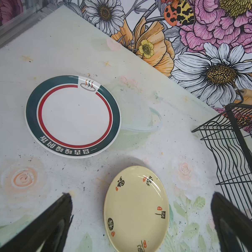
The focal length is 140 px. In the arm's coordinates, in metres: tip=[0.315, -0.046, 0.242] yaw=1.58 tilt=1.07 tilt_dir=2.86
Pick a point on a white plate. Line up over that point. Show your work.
White plate: pixel (73, 115)
Where the gripper would land: (83, 209)
Error right in the picture ≈ -0.057 m
Error up in the picture ≈ 0.161 m
Picture right, in the arm's axes = (cos(yaw), sin(yaw)) = (cos(1.58), sin(1.58)) = (-0.009, 1.000)
Picture up, in the arm's axes = (-sin(yaw), cos(yaw)) = (-1.000, -0.009)
Move = error right · picture right + error up · picture up = -0.057 · (-0.009, 1.000) + 0.161 · (-1.000, -0.009) = (-0.160, -0.058) m
Goal = tip + move = (0.315, -0.046) + (-0.160, -0.058) = (0.155, -0.104) m
Distance to move = √((-0.160)² + (-0.058)²) = 0.170 m
Lined up before the move (within 0.02 m)? 0.170 ≥ 0.02, so no
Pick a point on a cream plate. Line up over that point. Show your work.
Cream plate: pixel (135, 209)
Where the gripper would land: (83, 209)
Error right in the picture ≈ 0.100 m
Error up in the picture ≈ -0.001 m
Picture right, in the arm's axes = (cos(yaw), sin(yaw)) = (cos(1.58), sin(1.58)) = (-0.009, 1.000)
Picture up, in the arm's axes = (-sin(yaw), cos(yaw)) = (-1.000, -0.009)
Move = error right · picture right + error up · picture up = 0.100 · (-0.009, 1.000) + (-0.001) · (-1.000, -0.009) = (0.000, 0.100) m
Goal = tip + move = (0.315, -0.046) + (0.000, 0.100) = (0.315, 0.054) m
Distance to move = √(0.000² + 0.100²) = 0.100 m
Lined up before the move (within 0.02 m)? 0.100 ≥ 0.02, so no
